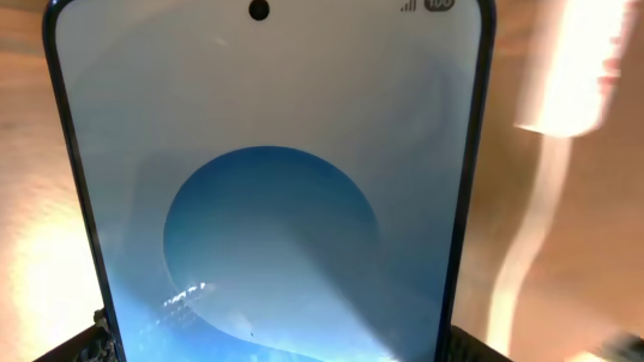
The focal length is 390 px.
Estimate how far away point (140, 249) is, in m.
0.083
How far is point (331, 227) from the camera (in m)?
0.080
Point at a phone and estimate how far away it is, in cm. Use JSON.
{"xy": [271, 110], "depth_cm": 7.3}
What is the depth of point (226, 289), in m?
0.085
